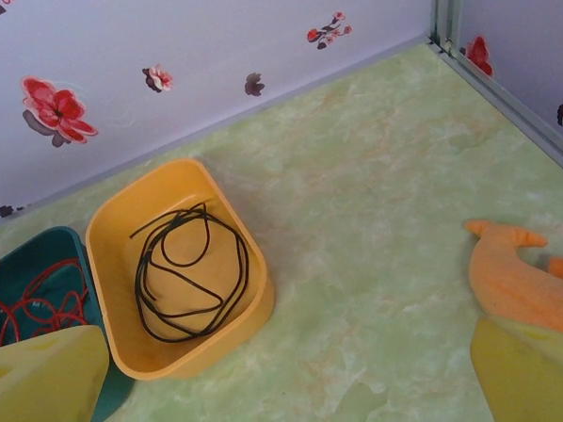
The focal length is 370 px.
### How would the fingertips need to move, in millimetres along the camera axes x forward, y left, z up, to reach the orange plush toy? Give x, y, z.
(182, -175, -35)

